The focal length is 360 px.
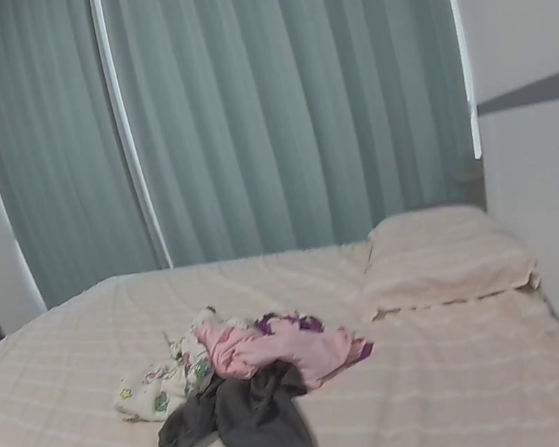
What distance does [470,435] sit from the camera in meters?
0.39

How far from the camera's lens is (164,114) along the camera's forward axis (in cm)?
198.6

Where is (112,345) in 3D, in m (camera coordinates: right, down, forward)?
(-0.518, 0.354, 1.006)

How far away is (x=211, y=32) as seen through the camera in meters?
1.78

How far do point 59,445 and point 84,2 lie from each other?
2417 millimetres

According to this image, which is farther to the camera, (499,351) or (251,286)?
(251,286)

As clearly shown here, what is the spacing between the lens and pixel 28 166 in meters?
2.49

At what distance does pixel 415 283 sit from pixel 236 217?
1350mm

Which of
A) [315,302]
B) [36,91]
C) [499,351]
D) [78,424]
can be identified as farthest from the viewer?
[36,91]

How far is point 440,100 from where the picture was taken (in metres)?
1.54

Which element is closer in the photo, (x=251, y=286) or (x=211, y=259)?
(x=251, y=286)

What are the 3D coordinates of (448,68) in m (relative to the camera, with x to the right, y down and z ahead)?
(0.731, -0.715, 1.487)

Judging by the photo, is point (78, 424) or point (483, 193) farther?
point (483, 193)

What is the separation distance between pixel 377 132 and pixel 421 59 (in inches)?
15.37

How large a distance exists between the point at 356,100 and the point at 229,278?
3.271ft

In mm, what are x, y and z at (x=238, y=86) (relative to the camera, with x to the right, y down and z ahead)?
(-206, -695, 1811)

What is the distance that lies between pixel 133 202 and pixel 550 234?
2163mm

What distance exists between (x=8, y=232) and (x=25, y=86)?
119.1 centimetres

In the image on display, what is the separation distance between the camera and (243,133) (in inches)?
73.50

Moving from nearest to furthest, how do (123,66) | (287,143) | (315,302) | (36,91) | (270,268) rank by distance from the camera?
(315,302)
(270,268)
(287,143)
(123,66)
(36,91)

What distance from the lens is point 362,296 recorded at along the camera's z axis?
2.752 ft

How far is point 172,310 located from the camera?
1189mm

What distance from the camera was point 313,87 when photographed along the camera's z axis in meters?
1.69
